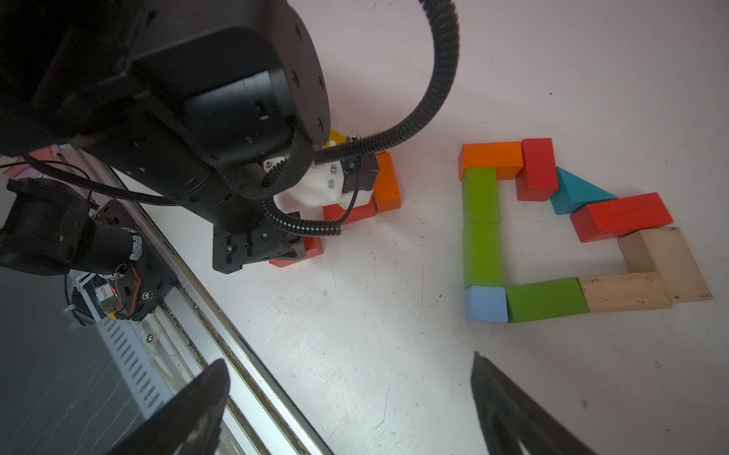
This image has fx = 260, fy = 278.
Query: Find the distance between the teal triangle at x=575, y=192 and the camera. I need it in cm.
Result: approximately 25.8 centimeters
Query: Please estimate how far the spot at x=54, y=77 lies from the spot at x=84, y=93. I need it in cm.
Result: approximately 1.0 centimeters
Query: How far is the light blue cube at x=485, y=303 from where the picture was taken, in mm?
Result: approximately 245 millimeters
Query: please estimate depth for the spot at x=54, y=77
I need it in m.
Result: approximately 0.097 meters
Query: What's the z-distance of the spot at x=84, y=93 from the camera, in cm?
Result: approximately 10.0 centimeters
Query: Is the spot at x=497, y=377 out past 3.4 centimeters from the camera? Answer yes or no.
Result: yes
